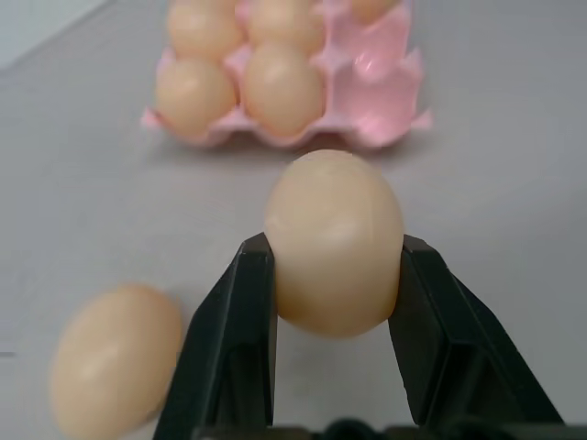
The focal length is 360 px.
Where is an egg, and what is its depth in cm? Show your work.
Position in the image: (333, 214)
Edge pixels: (270, 244), (402, 244)
Apparent size = 402 - 270 = 132 px
True size ~ 3.0 cm
Depth = focal length * true size / apparent size = 360 * 3.0 / 132 = 8.2 cm
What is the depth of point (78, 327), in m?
0.105
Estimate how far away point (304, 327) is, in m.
0.085
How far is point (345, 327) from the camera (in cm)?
8.1
